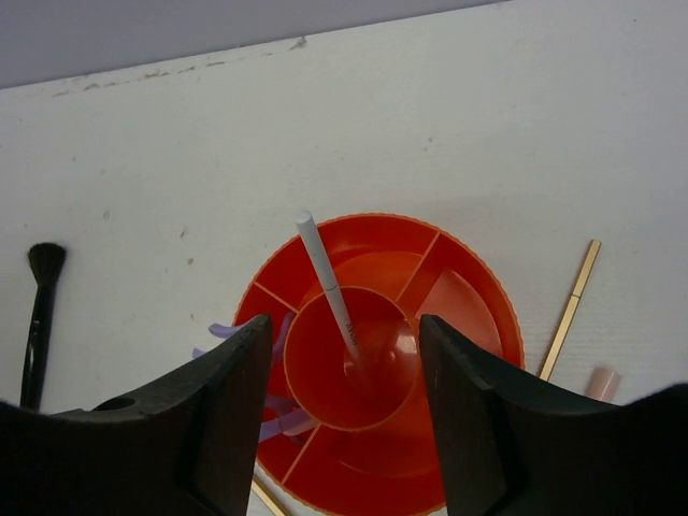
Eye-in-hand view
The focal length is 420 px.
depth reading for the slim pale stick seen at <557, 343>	26.7cm.
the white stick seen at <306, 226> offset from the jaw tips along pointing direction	2.5cm.
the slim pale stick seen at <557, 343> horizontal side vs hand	Right.
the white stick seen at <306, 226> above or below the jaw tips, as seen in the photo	Above.
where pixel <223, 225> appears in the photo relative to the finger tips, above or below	Above.
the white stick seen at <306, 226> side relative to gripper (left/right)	Left.
